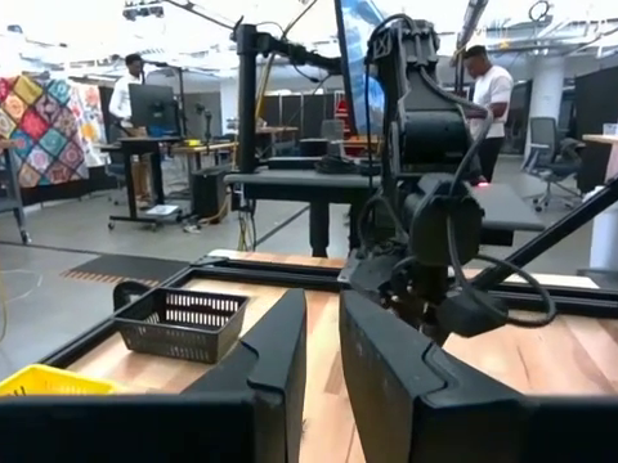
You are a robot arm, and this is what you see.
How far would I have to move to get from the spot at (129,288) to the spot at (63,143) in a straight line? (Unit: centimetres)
579.0cm
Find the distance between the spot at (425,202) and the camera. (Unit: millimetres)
364mm
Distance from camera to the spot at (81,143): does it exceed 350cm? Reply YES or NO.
YES
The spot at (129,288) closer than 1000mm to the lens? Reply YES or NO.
YES
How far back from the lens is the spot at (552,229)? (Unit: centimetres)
63.1cm
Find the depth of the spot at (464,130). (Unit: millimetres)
423mm
